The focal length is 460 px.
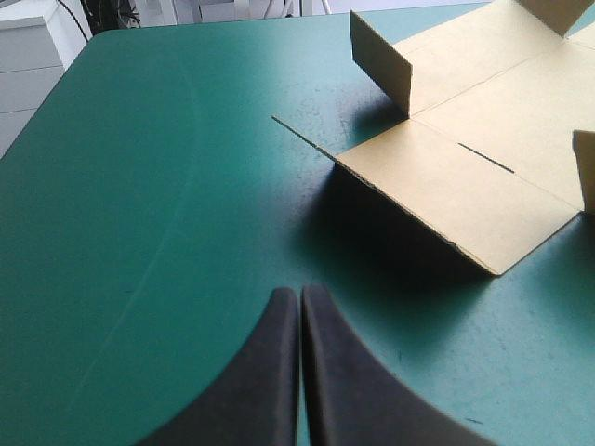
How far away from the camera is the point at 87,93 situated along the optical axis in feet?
1.85

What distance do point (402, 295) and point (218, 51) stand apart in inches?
17.73

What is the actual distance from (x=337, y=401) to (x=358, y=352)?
17 millimetres

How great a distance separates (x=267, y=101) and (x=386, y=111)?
5.25 inches

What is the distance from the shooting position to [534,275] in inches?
12.66

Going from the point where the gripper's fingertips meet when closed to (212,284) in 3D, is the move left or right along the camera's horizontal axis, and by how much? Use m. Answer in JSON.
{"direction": "left", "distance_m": 0.061}

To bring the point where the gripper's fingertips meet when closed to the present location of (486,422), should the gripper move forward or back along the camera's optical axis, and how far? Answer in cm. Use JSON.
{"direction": "forward", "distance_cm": 13.2}

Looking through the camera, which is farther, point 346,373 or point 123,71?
point 123,71

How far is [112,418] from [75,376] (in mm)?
41

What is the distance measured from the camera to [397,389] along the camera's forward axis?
0.07 m

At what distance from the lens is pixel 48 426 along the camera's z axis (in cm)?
26.7

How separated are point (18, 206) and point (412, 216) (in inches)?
13.52

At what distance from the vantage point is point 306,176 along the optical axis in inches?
16.50

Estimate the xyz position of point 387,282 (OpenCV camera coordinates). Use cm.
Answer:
(6.6, 5.8, 32.5)

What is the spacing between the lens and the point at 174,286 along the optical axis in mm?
335

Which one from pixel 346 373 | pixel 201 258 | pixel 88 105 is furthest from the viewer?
pixel 88 105

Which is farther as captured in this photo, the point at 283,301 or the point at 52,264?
the point at 52,264

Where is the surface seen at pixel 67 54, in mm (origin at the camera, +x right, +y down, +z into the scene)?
(-751, -485, 1541)

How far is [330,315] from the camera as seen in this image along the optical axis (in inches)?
3.89

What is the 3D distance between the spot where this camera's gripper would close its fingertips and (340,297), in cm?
20.4

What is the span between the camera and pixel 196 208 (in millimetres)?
397

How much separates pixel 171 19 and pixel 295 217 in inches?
77.37

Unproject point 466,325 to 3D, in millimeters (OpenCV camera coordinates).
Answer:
(110, 80, 296)

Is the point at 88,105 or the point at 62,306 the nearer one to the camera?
the point at 62,306

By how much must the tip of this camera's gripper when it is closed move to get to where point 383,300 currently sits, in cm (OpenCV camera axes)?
(6.0, 3.7, 19.4)

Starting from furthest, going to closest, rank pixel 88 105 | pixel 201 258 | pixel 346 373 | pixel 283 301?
pixel 88 105
pixel 201 258
pixel 283 301
pixel 346 373

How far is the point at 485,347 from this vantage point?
0.932 ft
